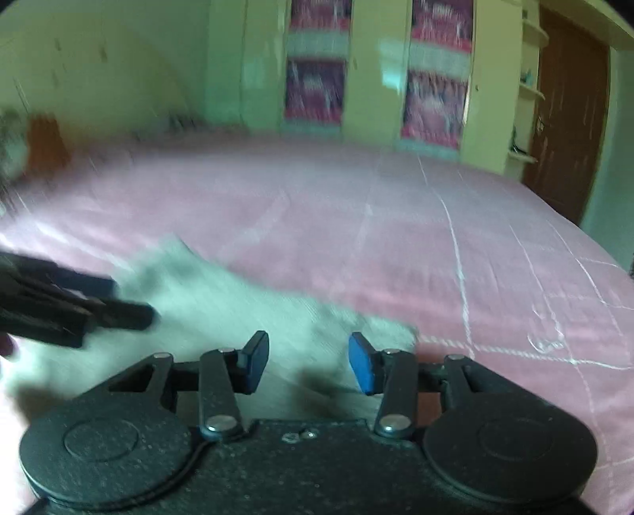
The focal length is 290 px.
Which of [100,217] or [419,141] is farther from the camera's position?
[419,141]

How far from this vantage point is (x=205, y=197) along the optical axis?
47.6 centimetres

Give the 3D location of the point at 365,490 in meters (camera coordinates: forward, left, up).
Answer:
(0.039, -0.009, -0.037)

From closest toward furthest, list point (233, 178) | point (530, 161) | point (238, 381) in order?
point (238, 381) < point (233, 178) < point (530, 161)

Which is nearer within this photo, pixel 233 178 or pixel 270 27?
pixel 233 178

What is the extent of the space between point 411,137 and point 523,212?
125.9cm

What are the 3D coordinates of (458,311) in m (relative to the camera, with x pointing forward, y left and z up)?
(0.274, -0.148, -0.041)

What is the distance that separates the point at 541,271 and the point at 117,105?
1.654 metres

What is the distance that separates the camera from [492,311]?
27.8 centimetres

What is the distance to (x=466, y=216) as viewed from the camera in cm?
51.1

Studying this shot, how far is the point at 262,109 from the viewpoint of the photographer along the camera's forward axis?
1.745 meters

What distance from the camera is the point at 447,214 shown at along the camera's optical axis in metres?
0.508

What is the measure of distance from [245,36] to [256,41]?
10.0cm

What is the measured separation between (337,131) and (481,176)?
1118 millimetres

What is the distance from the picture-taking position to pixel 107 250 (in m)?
0.309

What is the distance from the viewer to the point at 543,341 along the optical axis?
236 millimetres

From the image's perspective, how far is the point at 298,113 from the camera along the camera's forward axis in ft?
5.642

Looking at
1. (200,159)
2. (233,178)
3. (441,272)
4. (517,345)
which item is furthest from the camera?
(200,159)

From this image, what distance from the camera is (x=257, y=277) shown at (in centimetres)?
28.9

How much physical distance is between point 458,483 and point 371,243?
355mm

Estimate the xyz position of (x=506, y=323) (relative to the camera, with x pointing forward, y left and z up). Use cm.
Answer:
(26.1, -20.4, -5.6)

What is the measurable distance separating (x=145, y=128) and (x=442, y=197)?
1242 millimetres

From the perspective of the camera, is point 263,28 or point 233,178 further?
point 263,28
